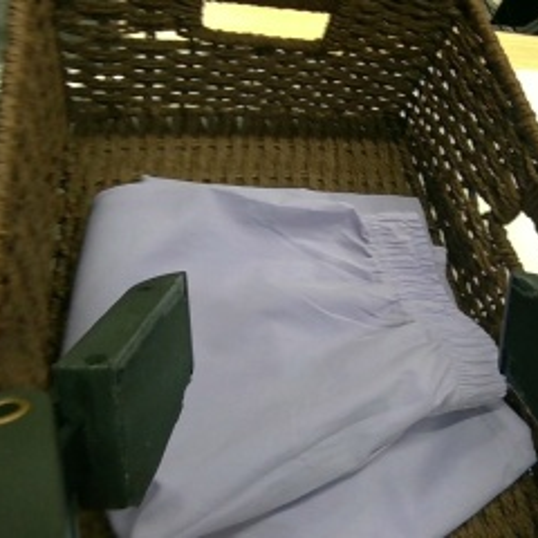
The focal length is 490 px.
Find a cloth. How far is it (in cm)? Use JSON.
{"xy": [339, 353], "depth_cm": 25.1}
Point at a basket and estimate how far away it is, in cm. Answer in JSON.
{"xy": [377, 108], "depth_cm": 38.8}
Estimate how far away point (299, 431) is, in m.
0.219
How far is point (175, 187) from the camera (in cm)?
27.7
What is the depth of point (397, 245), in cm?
30.4
